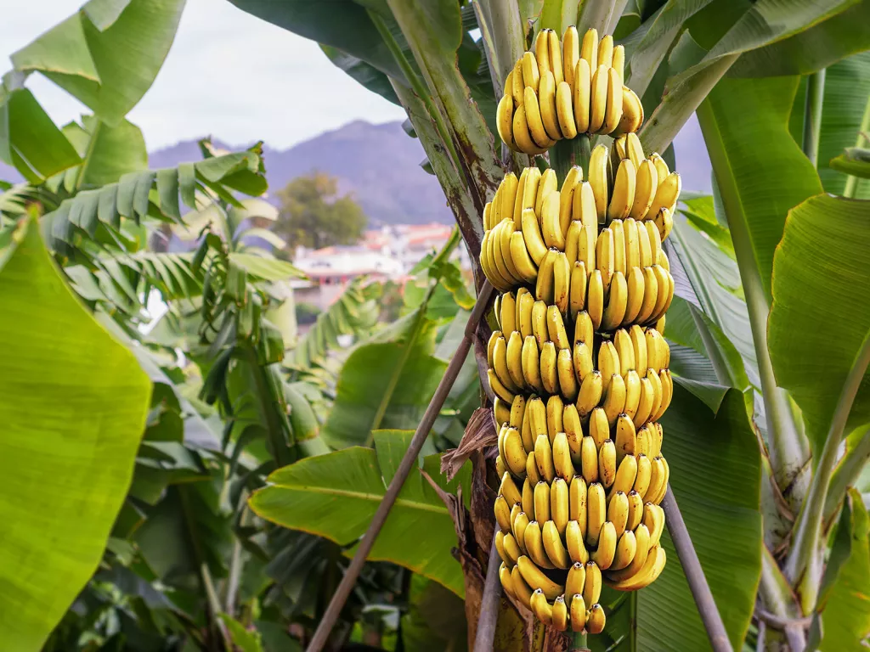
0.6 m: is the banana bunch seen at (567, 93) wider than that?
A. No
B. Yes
A. No
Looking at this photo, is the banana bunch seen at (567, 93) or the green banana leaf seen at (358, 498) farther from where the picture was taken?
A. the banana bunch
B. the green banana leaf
B. the green banana leaf
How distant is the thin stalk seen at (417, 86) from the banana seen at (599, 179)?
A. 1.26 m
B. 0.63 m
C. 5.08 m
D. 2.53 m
B. 0.63 m
